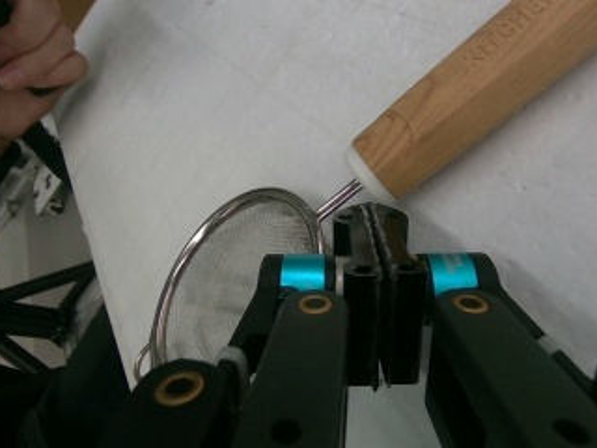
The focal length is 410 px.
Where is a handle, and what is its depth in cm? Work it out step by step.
Position in the image: (497, 88)
Endpoints: (467, 39), (520, 107)
Apparent span = √((520 − 467)² + (107 − 39)²) = 86 px
Real span ≈ 2.1 cm
Depth = focal length × real span ÷ apparent span = 410 × 2.1 ÷ 86 = 10.0 cm
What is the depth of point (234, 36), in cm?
20.3
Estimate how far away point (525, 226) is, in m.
0.09
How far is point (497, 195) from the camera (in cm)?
9.8
